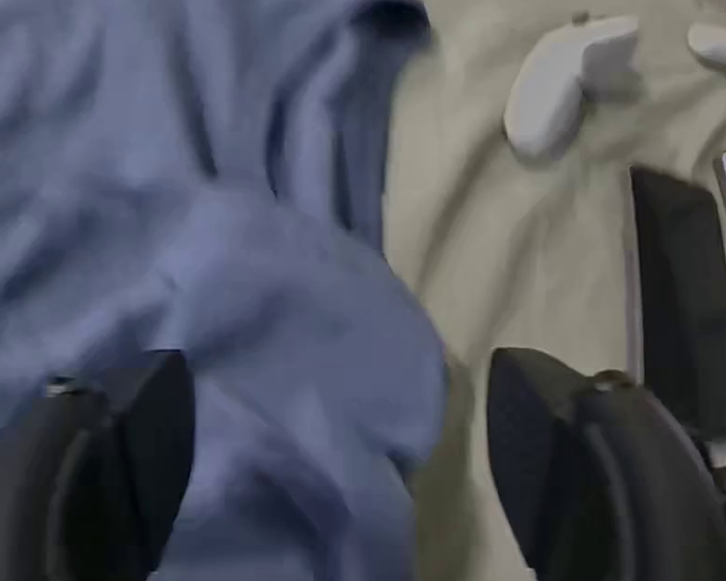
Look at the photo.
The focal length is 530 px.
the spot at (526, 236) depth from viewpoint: 266 millimeters
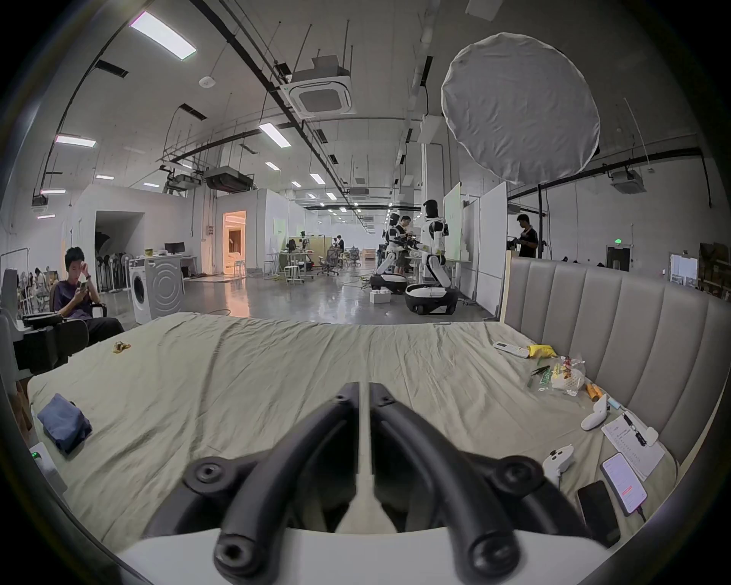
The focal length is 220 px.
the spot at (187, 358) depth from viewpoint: 550 millimeters
